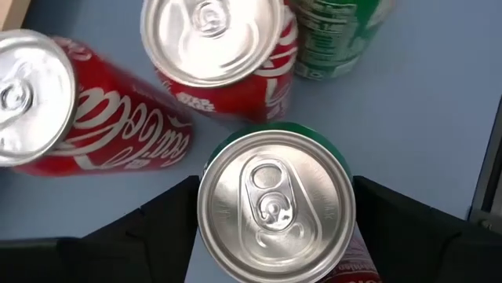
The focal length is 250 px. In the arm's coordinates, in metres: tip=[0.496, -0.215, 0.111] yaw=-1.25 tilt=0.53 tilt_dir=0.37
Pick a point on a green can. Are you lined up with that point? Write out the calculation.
Green can: pixel (274, 207)
Spot straight below the gripper: (276, 188)
Offset right in the image ≈ -0.001 m
Offset up in the image ≈ -0.007 m
Image right, in the arm's axes = (cos(yaw), sin(yaw)) = (cos(-1.25), sin(-1.25)) = (0.315, -0.949)
Image up, in the arm's axes = (-sin(yaw), cos(yaw)) = (0.949, 0.315)
Move = offset right × image right + offset up × image up = -0.001 × (0.315, -0.949) + (-0.007) × (0.949, 0.315) = (-0.007, -0.001) m
Goal = tip + move = (0.496, -0.215) + (-0.007, -0.001) = (0.489, -0.216) m
Length of the move = √((-0.007)² + (-0.001)²) = 0.007 m
Lined up (within 0.02 m)? 0.007 < 0.02, so yes
